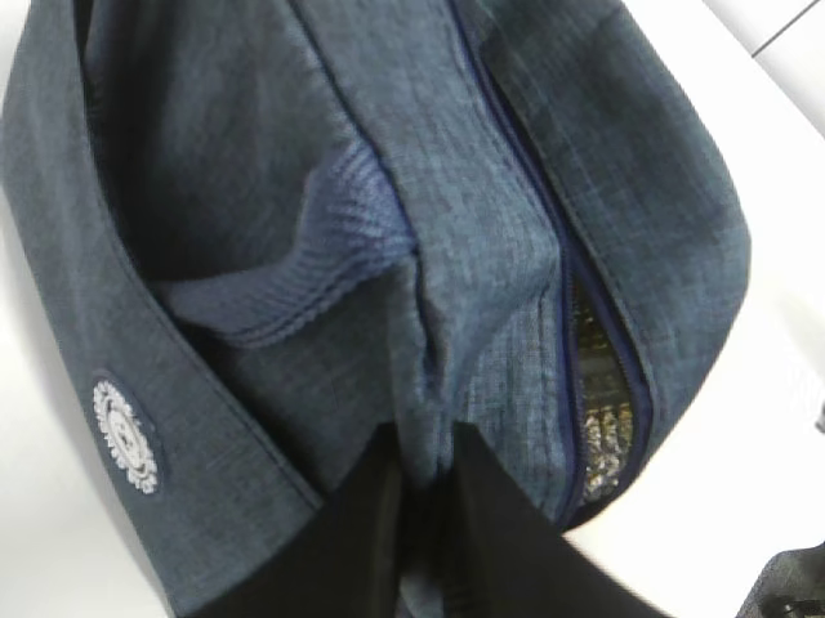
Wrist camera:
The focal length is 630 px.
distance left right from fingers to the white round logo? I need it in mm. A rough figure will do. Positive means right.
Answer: -80
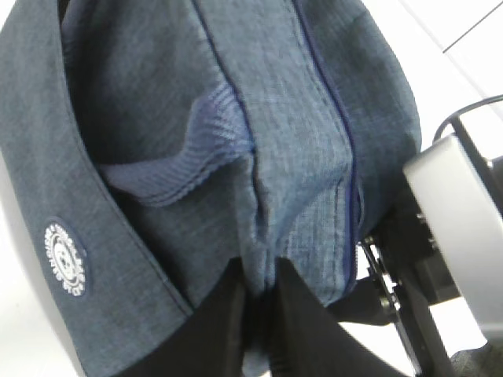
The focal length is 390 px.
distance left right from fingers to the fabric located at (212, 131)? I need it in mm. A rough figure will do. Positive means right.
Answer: -12
